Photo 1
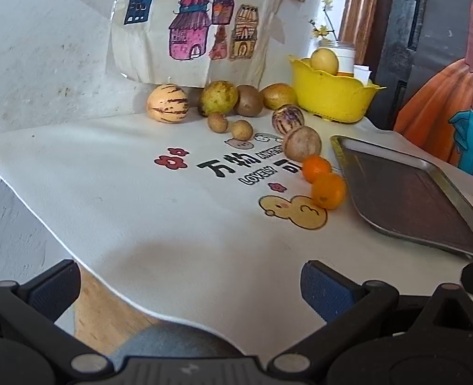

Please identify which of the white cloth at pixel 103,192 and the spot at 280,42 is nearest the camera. Closer: the white cloth at pixel 103,192
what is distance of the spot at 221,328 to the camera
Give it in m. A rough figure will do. About 0.17 metres.
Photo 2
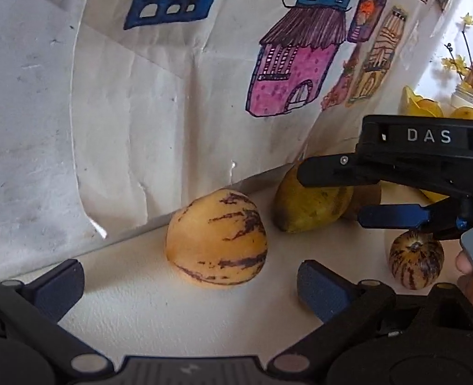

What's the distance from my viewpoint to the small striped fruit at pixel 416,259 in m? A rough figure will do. Approximately 0.24 metres.
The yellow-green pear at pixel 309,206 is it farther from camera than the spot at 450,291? Yes.
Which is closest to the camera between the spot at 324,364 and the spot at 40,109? It looks like the spot at 324,364 is nearer.
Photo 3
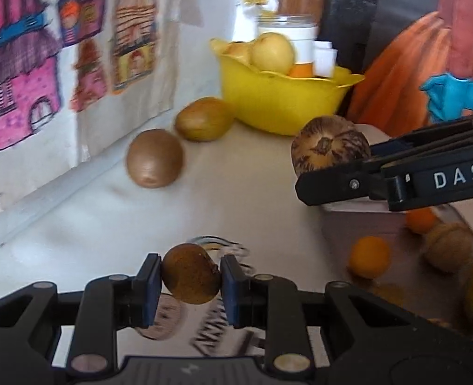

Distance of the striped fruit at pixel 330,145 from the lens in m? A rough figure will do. Close to 0.19 metres.
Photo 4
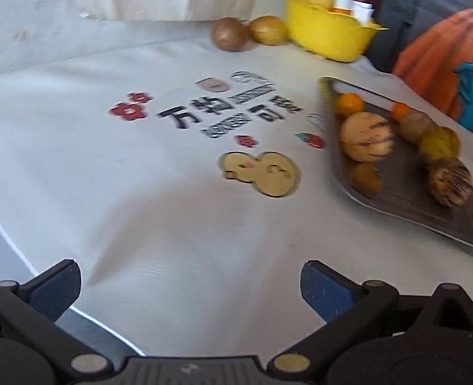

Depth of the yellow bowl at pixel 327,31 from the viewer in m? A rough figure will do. 0.56 metres from the camera.
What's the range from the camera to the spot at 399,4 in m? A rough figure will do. It's 0.78 metres away.
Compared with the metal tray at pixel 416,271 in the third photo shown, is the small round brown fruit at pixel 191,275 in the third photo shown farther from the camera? No.
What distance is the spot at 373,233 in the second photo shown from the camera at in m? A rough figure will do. Looks like 0.31 metres.
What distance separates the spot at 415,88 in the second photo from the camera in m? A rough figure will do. Roughly 0.49 metres.
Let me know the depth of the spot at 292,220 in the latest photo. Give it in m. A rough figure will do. Its depth is about 0.24 metres.
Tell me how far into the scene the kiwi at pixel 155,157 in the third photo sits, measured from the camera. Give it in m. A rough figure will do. It's about 0.30 metres away.
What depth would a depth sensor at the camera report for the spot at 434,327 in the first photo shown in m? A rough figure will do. 0.07 metres or so.
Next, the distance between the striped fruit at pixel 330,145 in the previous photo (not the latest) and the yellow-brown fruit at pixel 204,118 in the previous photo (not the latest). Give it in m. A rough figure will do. About 0.23 metres.
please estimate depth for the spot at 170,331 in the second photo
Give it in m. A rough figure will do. Depth: 0.16 metres.
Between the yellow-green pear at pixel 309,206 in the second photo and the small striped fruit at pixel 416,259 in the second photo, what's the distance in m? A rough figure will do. Somewhere around 0.10 metres.
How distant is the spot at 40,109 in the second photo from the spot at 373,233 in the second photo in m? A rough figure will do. Straight line: 0.29 metres.
